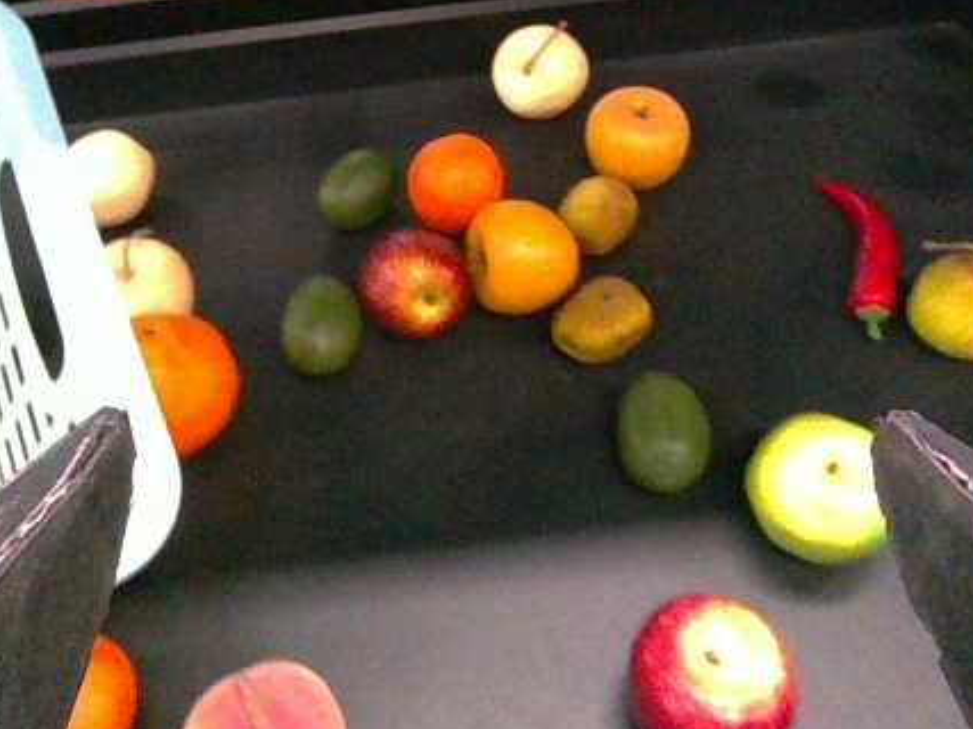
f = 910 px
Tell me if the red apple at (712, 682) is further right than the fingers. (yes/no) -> yes
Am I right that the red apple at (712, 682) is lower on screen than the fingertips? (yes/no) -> Yes.
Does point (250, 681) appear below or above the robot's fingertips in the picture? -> Point (250, 681) appears below the robot's fingertips in the picture.
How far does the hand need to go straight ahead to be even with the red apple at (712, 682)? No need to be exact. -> Around 7 inches forward.
